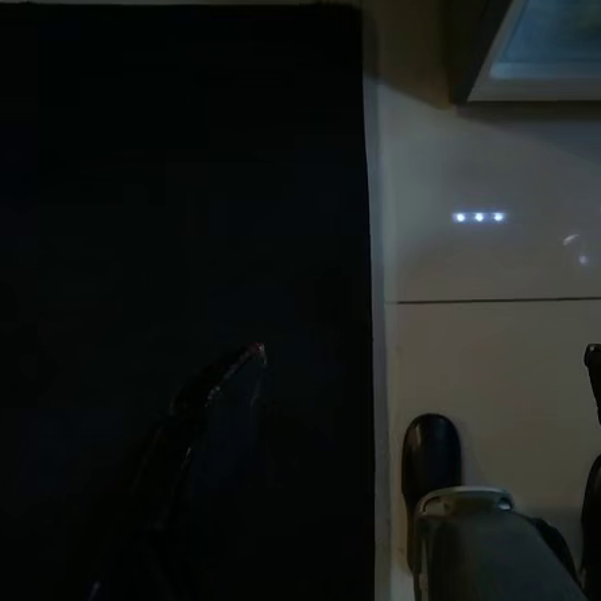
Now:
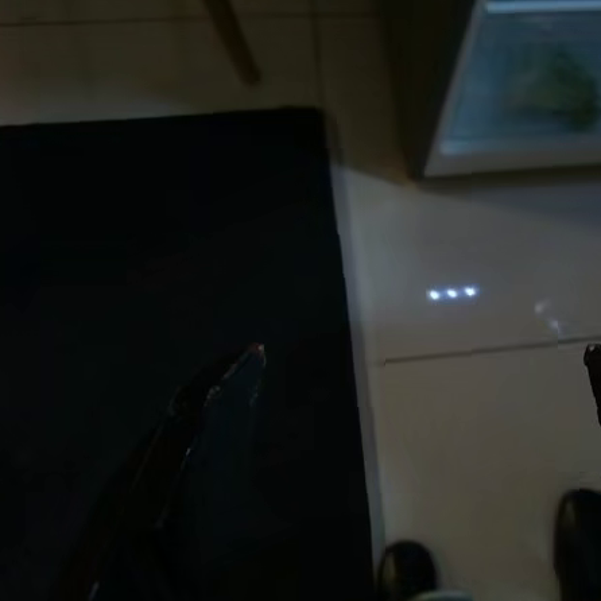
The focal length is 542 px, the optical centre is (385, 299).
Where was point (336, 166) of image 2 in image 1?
[369, 79]
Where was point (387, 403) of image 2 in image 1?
[402, 345]
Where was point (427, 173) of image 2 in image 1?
[472, 97]
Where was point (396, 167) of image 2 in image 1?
[438, 86]
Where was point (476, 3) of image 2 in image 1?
out of view
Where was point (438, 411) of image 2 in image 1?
[455, 358]
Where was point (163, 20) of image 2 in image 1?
out of view
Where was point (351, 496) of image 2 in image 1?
[356, 434]
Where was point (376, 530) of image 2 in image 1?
[379, 469]
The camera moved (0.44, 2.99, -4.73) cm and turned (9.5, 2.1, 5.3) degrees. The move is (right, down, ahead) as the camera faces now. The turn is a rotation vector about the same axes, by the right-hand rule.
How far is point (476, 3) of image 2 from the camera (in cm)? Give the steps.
Same point in image 1: out of view, so can't triangulate
Depth by eye ≈ 43.7 cm
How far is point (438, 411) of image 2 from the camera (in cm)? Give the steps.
Same point in image 1: (455, 358)
Lens distortion: small
Corrected for the turn = (455, 358) rotated by (-9.5, -2.1, -5.3) degrees = (446, 445)
Parallax in y = 445 - 411 = 34 px
Pixels from centre = 445 - 299 = 146 px
Depth = (focal length * move down - pixels from centre * move ahead) / parallax = (542 * 2.99 - 146 * (-4.73)) / 34 = (1620.58 - (-690.58)) / 34 = 2311.16 / 34 = 68.0 cm
